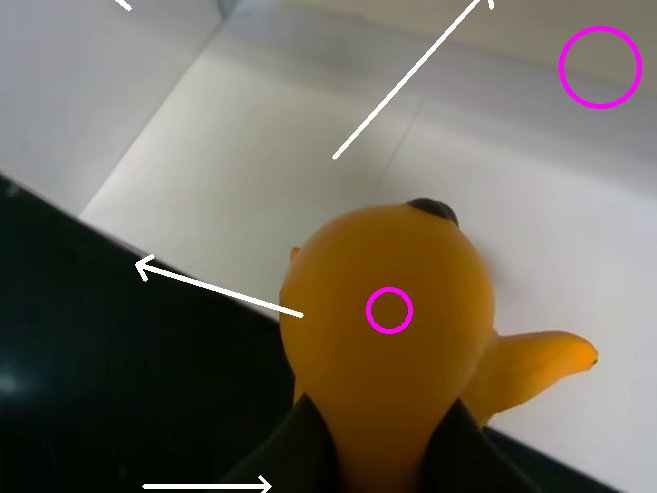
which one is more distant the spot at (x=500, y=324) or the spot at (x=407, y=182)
spot at (x=407, y=182)
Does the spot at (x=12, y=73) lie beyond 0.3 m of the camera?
nope
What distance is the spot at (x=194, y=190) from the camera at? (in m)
0.273
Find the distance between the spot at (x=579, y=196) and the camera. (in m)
0.221
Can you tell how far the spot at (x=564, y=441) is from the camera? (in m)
0.180
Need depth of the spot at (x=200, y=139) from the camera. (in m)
0.288
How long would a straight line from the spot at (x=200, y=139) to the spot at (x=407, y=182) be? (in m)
0.136
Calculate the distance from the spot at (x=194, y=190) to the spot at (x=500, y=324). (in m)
0.189
